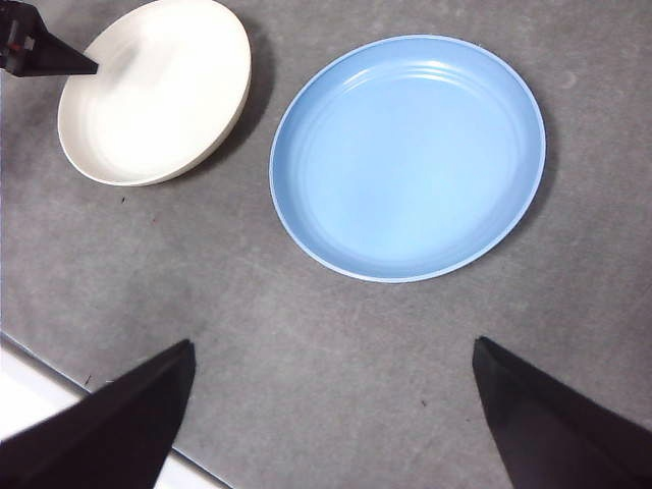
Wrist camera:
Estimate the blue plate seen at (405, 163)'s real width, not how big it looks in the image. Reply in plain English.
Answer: 19.9cm, roughly.
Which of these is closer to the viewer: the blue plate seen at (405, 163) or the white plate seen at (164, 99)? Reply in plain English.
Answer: the blue plate
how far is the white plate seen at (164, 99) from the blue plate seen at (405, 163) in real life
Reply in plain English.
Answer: The distance is about 24.4cm.
